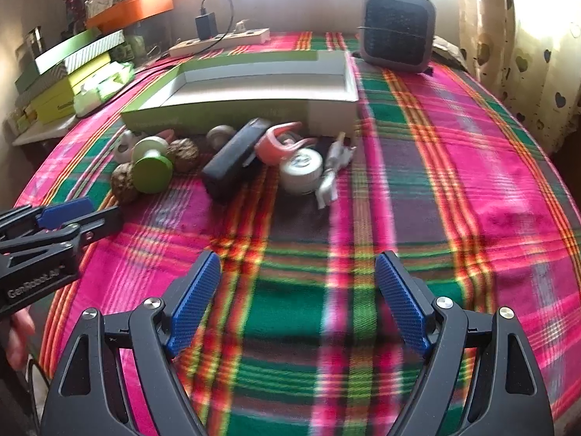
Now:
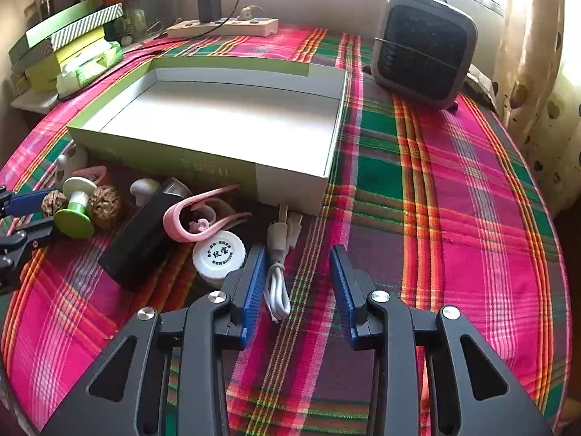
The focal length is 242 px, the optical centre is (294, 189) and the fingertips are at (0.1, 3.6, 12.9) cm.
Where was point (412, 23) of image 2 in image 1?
[385, 10]
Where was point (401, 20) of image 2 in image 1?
[376, 10]
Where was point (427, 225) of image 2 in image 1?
[430, 135]
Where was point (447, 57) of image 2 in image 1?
[415, 30]
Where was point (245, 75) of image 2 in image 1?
[263, 67]
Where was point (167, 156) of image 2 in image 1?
[231, 112]
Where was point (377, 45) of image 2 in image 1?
[361, 32]
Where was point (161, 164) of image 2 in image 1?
[226, 119]
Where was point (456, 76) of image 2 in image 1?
[425, 43]
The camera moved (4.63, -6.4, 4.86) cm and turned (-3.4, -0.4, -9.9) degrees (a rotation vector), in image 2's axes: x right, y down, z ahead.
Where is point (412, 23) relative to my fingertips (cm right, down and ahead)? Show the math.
Same point in image 1: (385, 10)
Lens distortion: too large to triangulate
Depth ≈ 19.2 cm
Right of the camera ≈ 12.8 cm
Down from the camera ≈ -18.1 cm
Offset = (right, down, depth) - fingertips = (12.8, -18.1, 19.2) - (0.1, 3.6, 12.9) = (12.7, -21.7, 6.3) cm
Between the fingers? no
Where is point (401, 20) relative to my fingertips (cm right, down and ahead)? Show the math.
Same point in image 1: (376, 10)
Lens distortion: too large to triangulate
Depth ≈ 19.7 cm
Right of the camera ≈ 11.6 cm
Down from the camera ≈ -18.5 cm
Offset = (right, down, depth) - fingertips = (11.6, -18.5, 19.7) - (0.1, 3.6, 12.9) = (11.5, -22.1, 6.8) cm
Between the fingers? no
